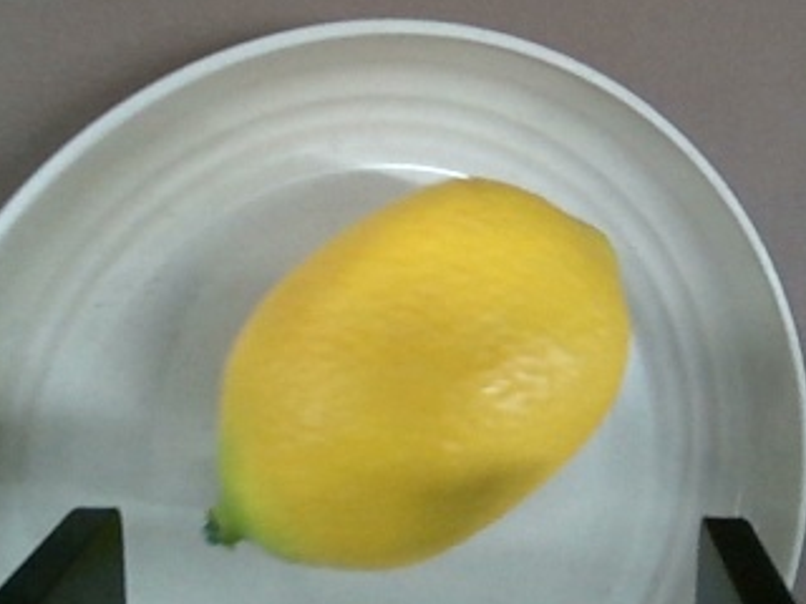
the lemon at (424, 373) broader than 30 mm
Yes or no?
yes
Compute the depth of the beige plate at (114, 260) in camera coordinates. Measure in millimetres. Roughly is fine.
189
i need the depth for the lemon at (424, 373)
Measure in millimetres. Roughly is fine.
157
